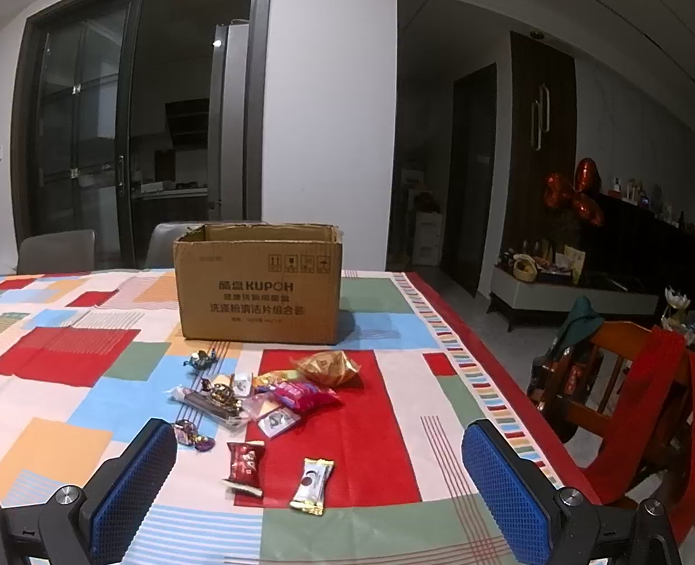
Question: Estimate the camera's range to point <565, 158>. Measure in centimetres. Answer in JSON.
Answer: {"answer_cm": 229.3}

Question: Estimate the camera's range to point <292, 516>. Measure in centimetres. Answer in JSON.
Answer: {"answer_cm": 22.4}

Question: Estimate the camera's range to point <351, 144>. Measure in centimetres. Answer in JSON.
Answer: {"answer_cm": 148.9}

Question: Estimate the camera's range to point <445, 211>. Measure in centimetres. Answer in JSON.
Answer: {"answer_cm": 358.5}

Question: Estimate the camera's range to point <237, 251>. Measure in centimetres. Answer in JSON.
Answer: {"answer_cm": 44.0}

